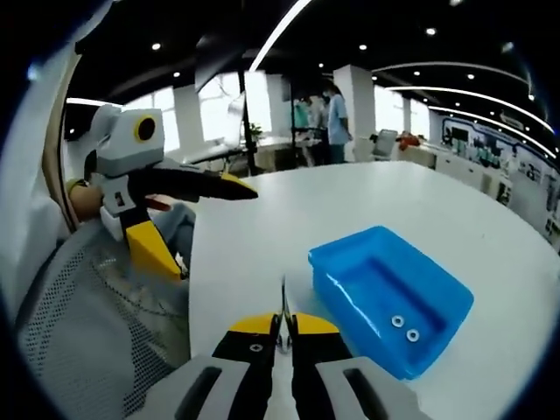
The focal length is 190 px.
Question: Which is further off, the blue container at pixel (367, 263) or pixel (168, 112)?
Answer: pixel (168, 112)

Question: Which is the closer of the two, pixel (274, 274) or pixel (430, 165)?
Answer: pixel (274, 274)

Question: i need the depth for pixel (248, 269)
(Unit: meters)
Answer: 0.26 m

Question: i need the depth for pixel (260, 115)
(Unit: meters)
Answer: 3.68 m

